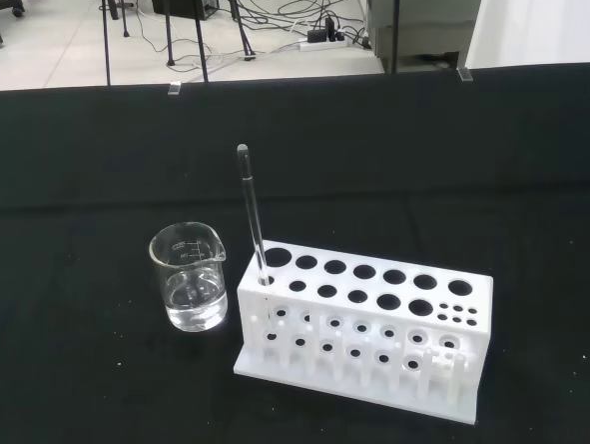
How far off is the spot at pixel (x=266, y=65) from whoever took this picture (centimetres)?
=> 276.6 cm.
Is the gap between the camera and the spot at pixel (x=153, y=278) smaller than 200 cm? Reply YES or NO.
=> YES.
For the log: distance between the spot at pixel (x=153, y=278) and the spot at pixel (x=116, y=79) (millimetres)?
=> 2208 mm.
